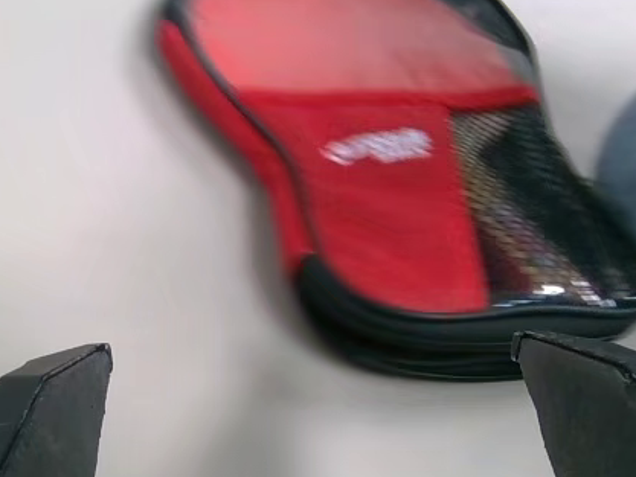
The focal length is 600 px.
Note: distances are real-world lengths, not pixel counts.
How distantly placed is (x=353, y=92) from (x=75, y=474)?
161mm

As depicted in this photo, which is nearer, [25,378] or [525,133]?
[25,378]

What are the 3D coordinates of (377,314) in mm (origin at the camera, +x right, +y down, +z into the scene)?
(15, 20, 157)

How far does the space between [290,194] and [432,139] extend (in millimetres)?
58

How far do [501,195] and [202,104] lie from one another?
0.100 meters

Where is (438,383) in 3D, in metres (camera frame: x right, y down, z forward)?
(0.034, 0.041, 0.172)

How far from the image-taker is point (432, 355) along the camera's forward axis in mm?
163

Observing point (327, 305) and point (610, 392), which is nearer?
point (610, 392)

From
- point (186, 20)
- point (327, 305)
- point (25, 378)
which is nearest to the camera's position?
point (25, 378)

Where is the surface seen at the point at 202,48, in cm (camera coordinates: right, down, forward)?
(-3.8, -6.2, 20.0)

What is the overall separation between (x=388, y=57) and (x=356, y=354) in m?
0.116

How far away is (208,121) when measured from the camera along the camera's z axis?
0.686 feet

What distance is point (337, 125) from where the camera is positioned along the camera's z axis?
0.646 feet

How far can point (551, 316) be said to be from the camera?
17.7cm

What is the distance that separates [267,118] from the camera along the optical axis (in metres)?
0.189

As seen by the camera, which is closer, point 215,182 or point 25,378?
point 25,378

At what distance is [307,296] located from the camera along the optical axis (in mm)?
162

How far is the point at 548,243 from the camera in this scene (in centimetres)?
19.5

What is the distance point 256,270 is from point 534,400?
9.2cm

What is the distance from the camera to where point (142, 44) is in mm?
223

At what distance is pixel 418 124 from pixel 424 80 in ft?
0.079

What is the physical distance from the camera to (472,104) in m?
0.225

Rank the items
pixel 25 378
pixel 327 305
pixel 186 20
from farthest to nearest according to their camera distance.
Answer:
1. pixel 186 20
2. pixel 327 305
3. pixel 25 378
